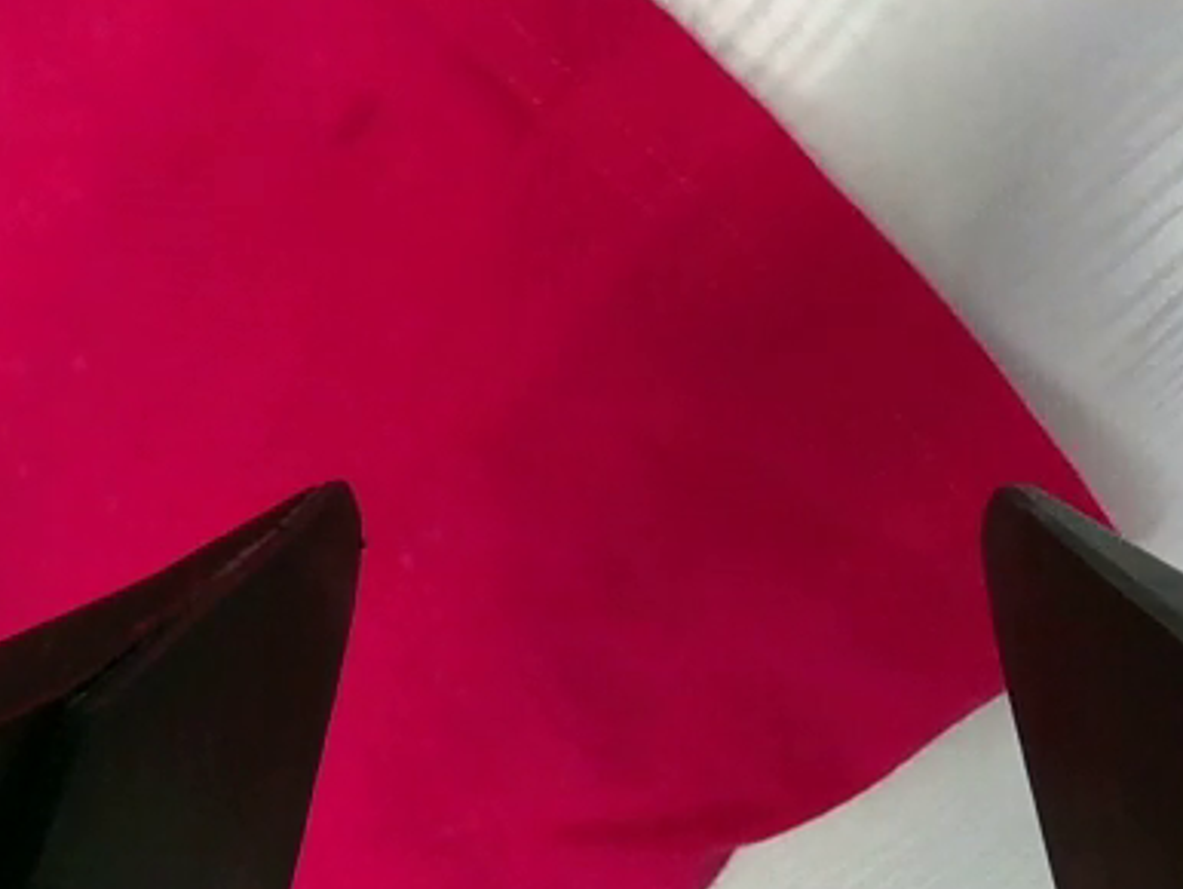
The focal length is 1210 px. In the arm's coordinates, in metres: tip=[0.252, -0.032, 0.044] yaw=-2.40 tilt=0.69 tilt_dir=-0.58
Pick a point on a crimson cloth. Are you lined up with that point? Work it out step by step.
Crimson cloth: pixel (182, 145)
Where the gripper would land if lowered vertically: (718, 443)
Gap right in the picture ≈ -0.084 m
Gap up in the picture ≈ 0.044 m
Picture right, in the arm's axes = (cos(yaw), sin(yaw)) = (cos(-2.40), sin(-2.40)) = (-0.737, -0.675)
Picture up, in the arm's axes = (-sin(yaw), cos(yaw)) = (0.675, -0.737)
Move = gap right · picture right + gap up · picture up = -0.084 · (-0.737, -0.675) + 0.044 · (0.675, -0.737) = (0.092, 0.024) m
Goal = tip + move = (0.252, -0.032) + (0.092, 0.024) = (0.344, -0.008) m
Distance to move = √(0.092² + 0.024²) = 0.095 m
Lined up (within 0.02 m)? 0.095 ≥ 0.02, so no
